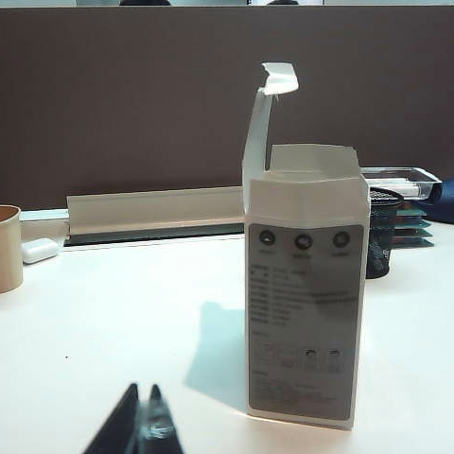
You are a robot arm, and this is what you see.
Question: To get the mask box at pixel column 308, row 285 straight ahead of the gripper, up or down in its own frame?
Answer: The gripper should go down.

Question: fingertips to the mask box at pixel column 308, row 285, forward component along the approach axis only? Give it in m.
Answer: I'd say 0.164 metres.

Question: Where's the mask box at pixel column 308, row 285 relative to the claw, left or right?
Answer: Should be right.

